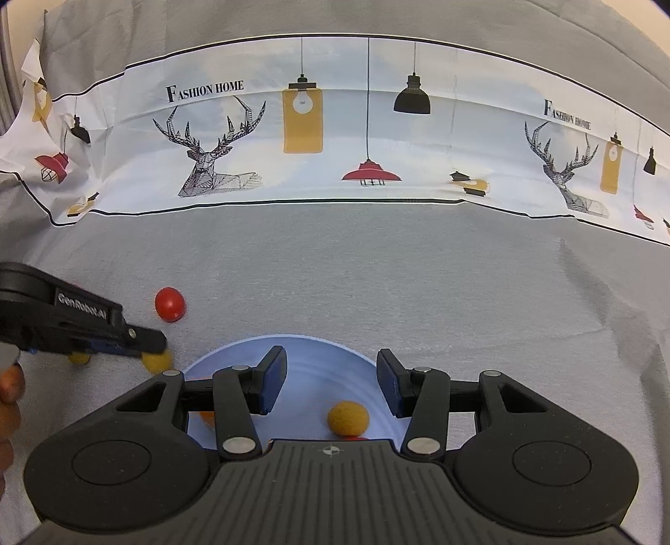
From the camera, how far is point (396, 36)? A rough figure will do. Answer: 36 centimetres.
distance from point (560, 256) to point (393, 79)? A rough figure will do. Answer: 35 centimetres.
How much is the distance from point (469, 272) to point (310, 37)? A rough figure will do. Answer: 40 centimetres.
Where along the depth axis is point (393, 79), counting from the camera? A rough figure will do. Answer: 40 centimetres.
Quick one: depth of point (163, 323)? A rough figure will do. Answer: 27 centimetres.
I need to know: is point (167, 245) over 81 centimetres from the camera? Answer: No.
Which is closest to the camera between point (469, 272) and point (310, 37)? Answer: Point (469, 272).
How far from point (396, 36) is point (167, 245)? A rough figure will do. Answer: 44 centimetres.
